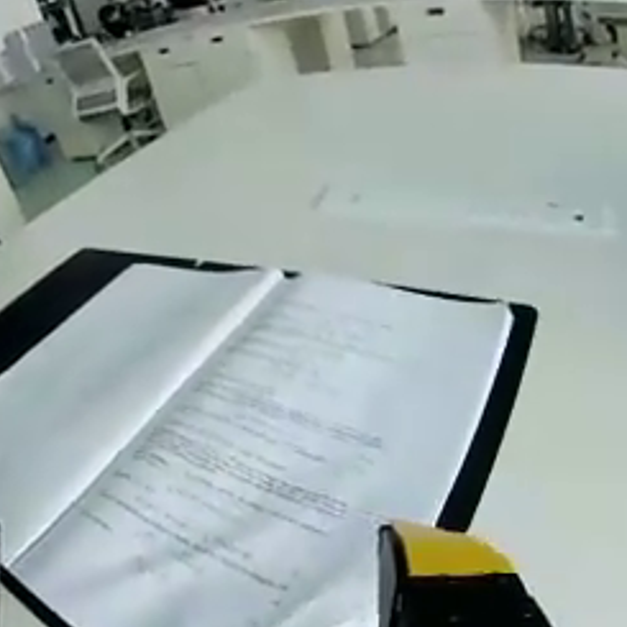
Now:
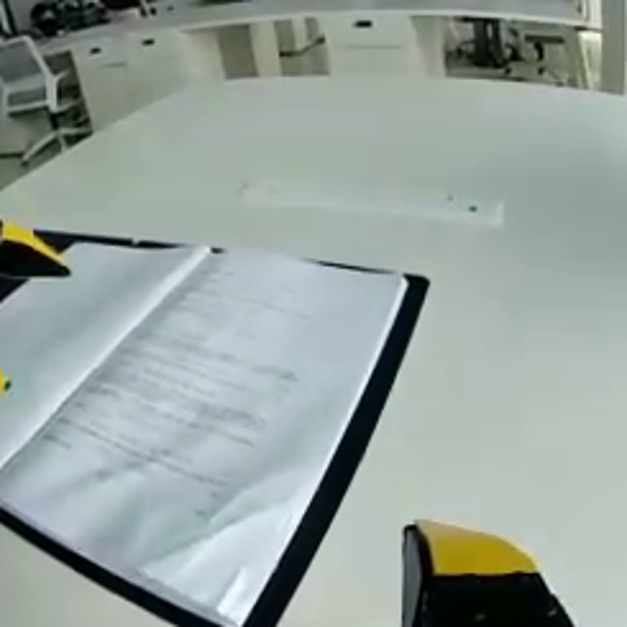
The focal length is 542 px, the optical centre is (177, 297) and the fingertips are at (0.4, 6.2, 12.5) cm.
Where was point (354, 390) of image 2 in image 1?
[453, 459]
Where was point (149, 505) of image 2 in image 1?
[195, 611]
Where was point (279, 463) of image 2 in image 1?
[357, 562]
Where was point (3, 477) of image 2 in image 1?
[33, 556]
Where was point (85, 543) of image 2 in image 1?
out of view
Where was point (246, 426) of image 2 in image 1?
[321, 510]
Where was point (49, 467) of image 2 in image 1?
[84, 550]
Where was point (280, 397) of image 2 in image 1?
[362, 471]
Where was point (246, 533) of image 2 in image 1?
out of view
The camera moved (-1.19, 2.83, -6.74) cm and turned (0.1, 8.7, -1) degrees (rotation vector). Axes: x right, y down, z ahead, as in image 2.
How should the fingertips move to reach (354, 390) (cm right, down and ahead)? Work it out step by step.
Match in image 1: (453, 459)
Lens distortion: too large to triangulate
Depth by eye ≈ 32.7 cm
Right of the camera ≈ 11.2 cm
Down from the camera ≈ 5.9 cm
From the fingertips = (right, down, depth) − fingertips = (11.2, 5.9, 32.7) − (0.4, 6.2, 12.5) = (10.8, -0.3, 20.2) cm
Between the fingers? no
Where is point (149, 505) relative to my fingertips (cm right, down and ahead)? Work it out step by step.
Match in image 1: (195, 611)
Lens distortion: too large to triangulate
Depth by eye ≈ 28.3 cm
Right of the camera ≈ -1.5 cm
Down from the camera ≈ 11.5 cm
From the fingertips = (right, down, depth) − fingertips = (-1.5, 11.5, 28.3) − (0.4, 6.2, 12.5) = (-1.9, 5.3, 15.8) cm
Between the fingers? no
